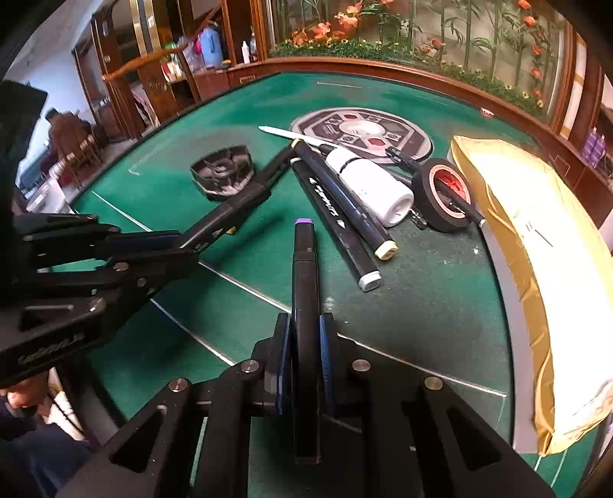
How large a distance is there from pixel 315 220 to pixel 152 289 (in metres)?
0.126

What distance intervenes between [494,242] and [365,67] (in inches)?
50.30

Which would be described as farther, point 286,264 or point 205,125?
point 205,125

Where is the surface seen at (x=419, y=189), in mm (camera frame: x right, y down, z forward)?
(85, -51, 157)

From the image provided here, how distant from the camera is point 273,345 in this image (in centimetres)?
9.3

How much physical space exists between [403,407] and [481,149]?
27.7 centimetres

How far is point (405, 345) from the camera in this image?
121 millimetres

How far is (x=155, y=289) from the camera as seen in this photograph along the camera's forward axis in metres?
0.105

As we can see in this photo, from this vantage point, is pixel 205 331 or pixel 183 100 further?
pixel 183 100

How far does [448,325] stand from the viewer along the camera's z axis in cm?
12.4

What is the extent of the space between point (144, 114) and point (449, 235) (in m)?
4.060

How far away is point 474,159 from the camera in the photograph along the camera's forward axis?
19.5cm

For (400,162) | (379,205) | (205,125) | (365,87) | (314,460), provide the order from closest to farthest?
(314,460) < (379,205) < (400,162) < (205,125) < (365,87)

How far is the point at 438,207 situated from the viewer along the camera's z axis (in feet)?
0.493

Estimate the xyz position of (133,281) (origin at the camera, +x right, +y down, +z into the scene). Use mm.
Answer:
(-80, 11, 88)

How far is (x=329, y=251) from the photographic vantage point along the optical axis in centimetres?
16.3

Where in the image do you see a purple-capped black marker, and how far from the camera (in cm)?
(305, 268), 13.7 cm

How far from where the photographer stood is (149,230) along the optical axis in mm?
193
